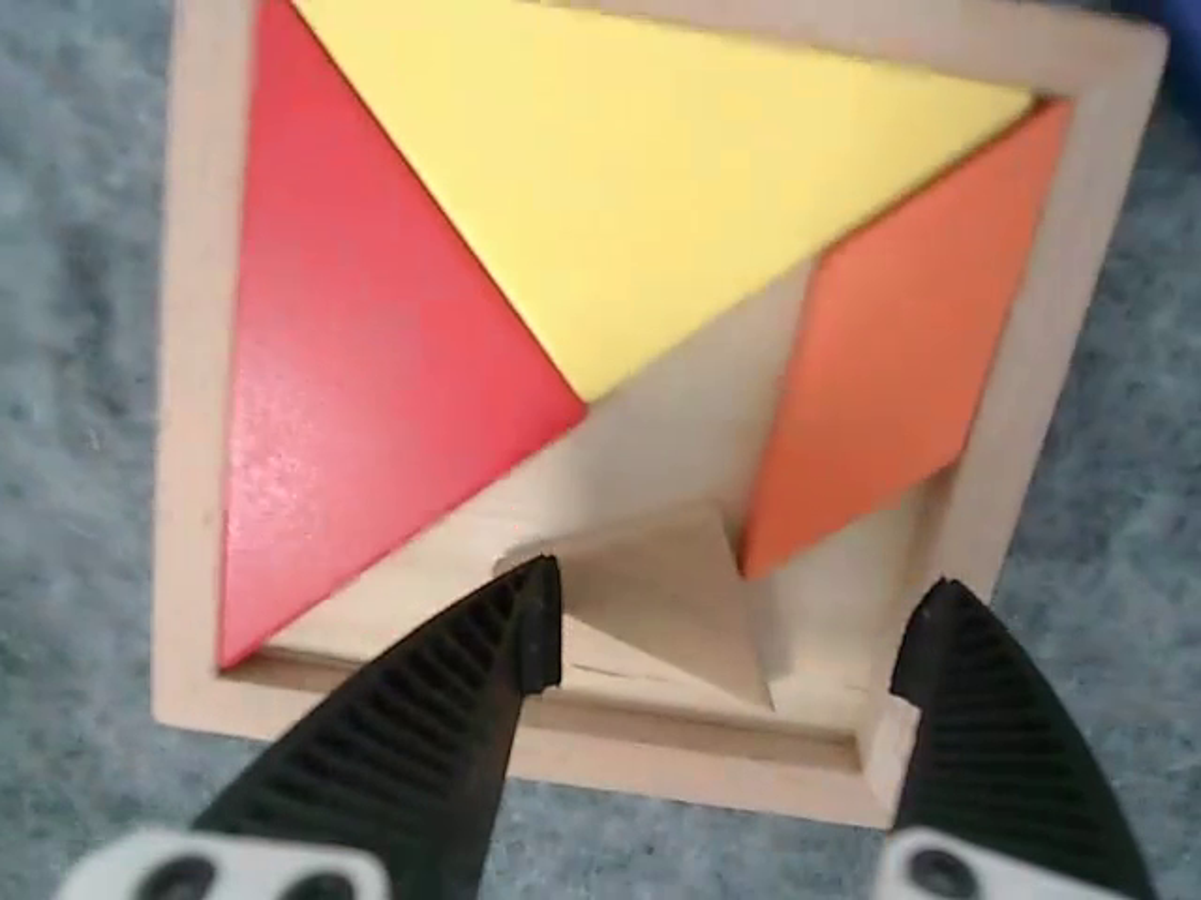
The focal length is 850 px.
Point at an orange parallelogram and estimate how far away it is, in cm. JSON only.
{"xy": [901, 338], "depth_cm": 11.8}
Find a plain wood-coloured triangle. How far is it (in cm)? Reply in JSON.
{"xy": [667, 600], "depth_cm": 13.5}
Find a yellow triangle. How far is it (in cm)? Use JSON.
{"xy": [638, 169], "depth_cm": 11.3}
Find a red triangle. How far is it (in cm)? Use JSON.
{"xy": [359, 359], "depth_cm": 12.0}
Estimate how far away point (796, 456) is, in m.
0.123
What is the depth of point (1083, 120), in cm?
11.1
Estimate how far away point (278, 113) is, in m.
0.112
